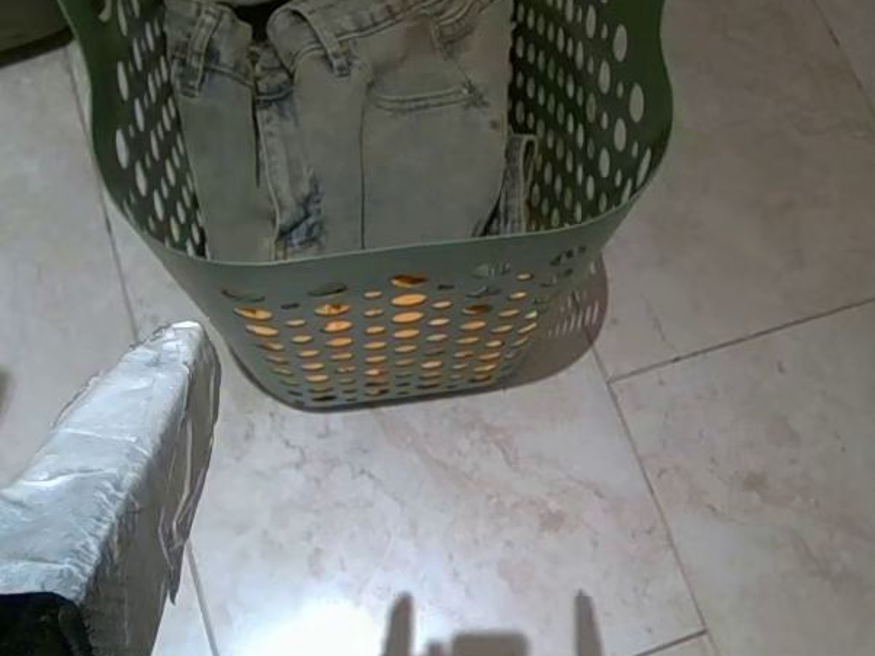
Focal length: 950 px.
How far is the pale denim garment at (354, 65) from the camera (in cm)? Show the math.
Actual size: about 23.7 cm
Edges: (178, 88), (510, 46)
Size in pixels = sqrt((510 - 178)^2 + (88 - 46)^2) = 335 px
Distance = focal length * actual size / size in pixels = 950 * 23.7 / 335 = 67.2 cm
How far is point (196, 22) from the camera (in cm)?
59.4
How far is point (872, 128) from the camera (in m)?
0.87
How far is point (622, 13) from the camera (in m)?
0.52
